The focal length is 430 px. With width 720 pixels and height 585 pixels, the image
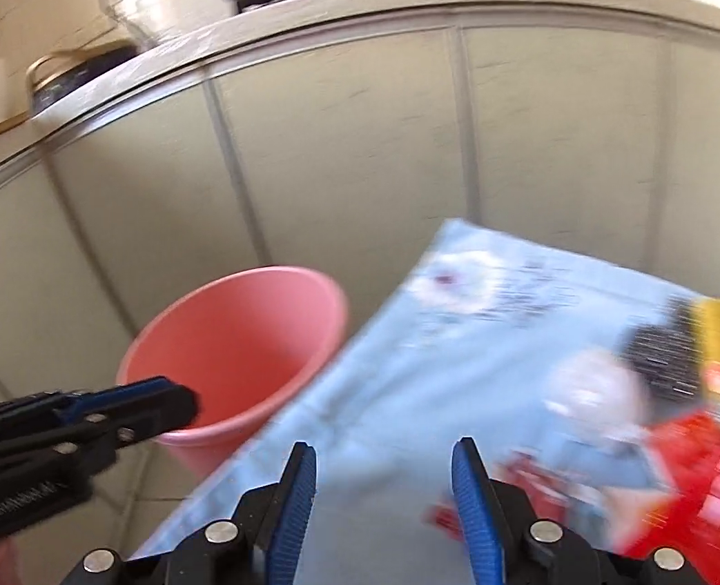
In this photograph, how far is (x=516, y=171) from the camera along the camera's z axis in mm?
685

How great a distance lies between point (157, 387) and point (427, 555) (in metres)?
0.160

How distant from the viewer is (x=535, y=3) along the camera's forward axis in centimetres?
51.4

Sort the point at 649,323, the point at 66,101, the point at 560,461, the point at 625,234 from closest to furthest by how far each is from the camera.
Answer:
the point at 560,461 < the point at 649,323 < the point at 66,101 < the point at 625,234

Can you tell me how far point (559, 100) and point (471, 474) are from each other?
27.51 inches

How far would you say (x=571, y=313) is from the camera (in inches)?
12.11

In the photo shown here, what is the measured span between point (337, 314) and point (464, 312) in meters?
0.104

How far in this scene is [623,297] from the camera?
300 mm

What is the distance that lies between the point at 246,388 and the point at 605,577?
0.477 meters

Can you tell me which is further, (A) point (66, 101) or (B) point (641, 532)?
(A) point (66, 101)

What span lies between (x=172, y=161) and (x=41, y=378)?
1.465ft

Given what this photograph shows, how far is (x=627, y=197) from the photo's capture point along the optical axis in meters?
0.694

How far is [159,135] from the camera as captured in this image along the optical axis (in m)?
0.650

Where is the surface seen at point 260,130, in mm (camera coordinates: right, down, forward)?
(-164, -270, 654)

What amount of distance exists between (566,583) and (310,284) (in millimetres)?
372

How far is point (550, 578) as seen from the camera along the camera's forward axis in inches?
2.33

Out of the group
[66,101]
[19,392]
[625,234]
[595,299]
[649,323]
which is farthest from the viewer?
[625,234]

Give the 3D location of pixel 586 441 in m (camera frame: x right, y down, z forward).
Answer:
(0.136, 0.086, 0.217)

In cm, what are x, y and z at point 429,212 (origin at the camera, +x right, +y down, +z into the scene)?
(12.0, -14.3, 73.7)

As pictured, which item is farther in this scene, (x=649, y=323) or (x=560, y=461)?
(x=649, y=323)

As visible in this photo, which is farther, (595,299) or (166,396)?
(595,299)

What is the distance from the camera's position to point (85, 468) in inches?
4.26

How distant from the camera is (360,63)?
23.41 inches
